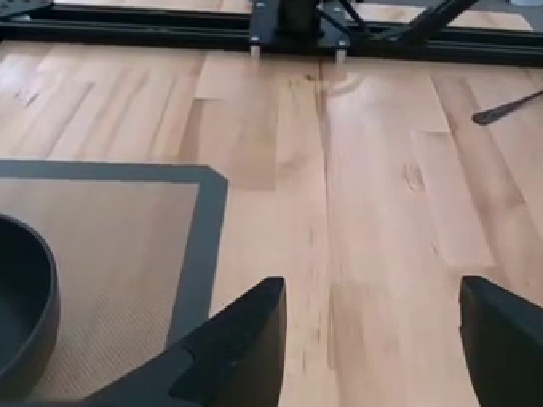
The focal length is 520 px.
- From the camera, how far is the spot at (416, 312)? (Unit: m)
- 0.367 meters.
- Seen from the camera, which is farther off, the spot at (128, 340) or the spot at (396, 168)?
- The spot at (396, 168).
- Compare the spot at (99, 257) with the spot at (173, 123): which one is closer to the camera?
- The spot at (99, 257).
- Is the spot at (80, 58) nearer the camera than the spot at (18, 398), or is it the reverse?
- The spot at (18, 398).
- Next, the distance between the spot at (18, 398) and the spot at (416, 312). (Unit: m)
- 0.253 meters.
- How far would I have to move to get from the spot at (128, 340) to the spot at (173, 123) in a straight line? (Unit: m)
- 0.256 meters.
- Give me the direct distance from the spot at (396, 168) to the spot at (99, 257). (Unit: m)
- 0.275 meters.
